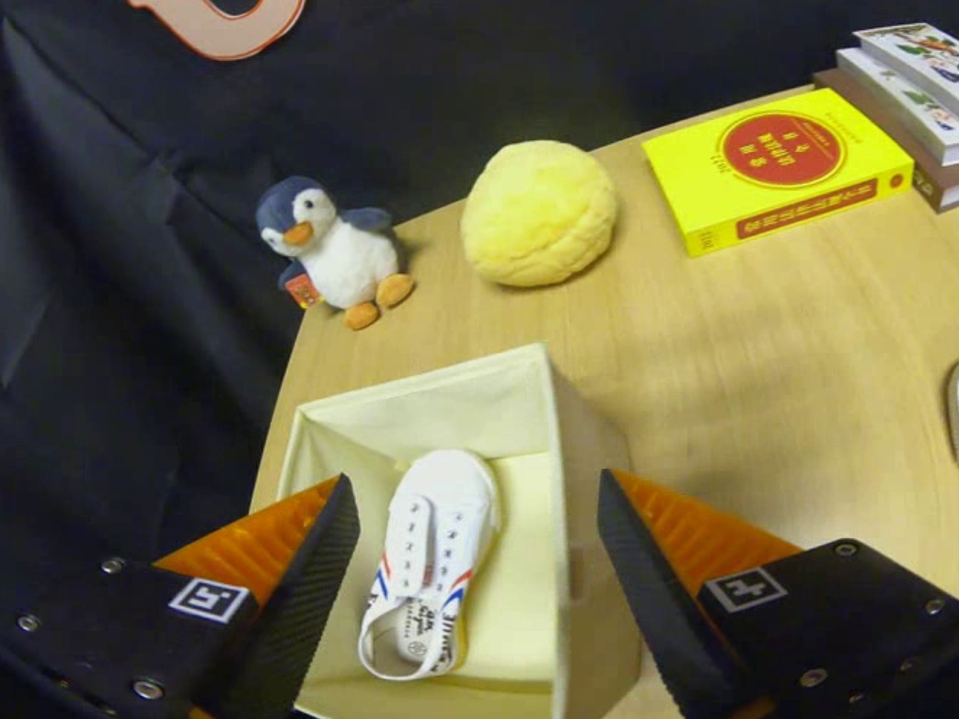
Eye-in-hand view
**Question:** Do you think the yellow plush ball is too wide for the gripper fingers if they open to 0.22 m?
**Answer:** No.

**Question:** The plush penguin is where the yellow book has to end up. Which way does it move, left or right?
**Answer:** left

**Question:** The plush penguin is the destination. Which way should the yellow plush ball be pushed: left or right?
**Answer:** left

